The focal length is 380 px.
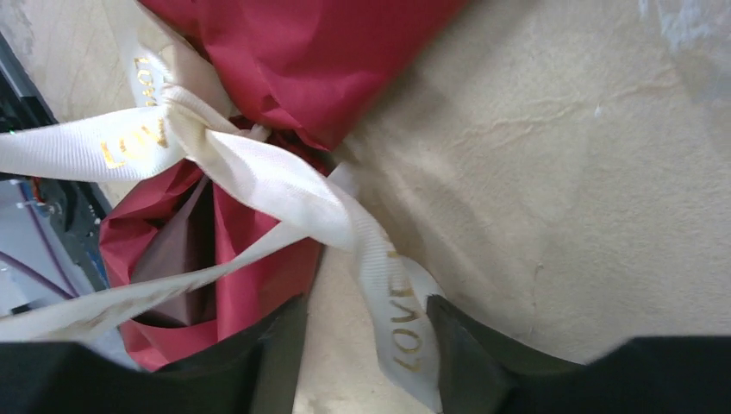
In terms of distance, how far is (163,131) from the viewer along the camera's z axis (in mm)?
115

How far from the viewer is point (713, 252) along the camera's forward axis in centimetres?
9.9

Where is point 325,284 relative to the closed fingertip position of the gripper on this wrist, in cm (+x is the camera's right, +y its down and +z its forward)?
(-2.2, 0.2, 5.1)

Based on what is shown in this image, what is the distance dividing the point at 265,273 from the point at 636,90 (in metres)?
0.143

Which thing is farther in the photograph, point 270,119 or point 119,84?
point 119,84

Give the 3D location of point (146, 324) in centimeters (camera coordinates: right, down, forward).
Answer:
(-9.7, 4.9, 15.9)

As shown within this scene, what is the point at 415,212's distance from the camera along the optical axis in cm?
15.2

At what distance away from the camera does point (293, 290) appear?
0.585 feet

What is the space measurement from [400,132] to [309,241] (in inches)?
2.66

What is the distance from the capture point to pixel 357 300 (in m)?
0.186

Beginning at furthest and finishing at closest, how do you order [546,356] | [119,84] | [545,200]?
[119,84] > [545,200] > [546,356]

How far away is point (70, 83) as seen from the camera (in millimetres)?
322

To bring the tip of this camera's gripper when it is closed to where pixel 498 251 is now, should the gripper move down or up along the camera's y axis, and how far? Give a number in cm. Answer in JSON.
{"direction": "up", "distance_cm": 2.2}

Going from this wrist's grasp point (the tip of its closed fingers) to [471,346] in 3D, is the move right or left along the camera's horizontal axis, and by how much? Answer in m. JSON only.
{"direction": "right", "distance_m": 0.026}

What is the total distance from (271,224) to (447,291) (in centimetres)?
7.6

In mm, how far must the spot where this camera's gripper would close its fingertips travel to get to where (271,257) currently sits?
45

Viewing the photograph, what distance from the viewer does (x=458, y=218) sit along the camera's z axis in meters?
0.141

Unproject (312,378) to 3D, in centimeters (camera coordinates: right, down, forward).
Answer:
(-3.7, 10.3, 23.0)

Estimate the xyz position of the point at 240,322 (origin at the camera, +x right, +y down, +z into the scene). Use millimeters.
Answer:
(-56, 47, 158)

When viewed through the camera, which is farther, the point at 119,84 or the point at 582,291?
the point at 119,84

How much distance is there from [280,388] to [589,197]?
107 millimetres

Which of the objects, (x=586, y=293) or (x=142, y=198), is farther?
(x=142, y=198)

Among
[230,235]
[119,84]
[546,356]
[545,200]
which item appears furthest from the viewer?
[119,84]

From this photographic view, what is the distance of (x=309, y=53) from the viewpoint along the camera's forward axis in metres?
0.098

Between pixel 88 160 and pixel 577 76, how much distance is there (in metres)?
0.154

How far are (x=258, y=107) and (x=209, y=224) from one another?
0.187 ft

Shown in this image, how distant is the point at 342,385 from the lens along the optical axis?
21.3 cm
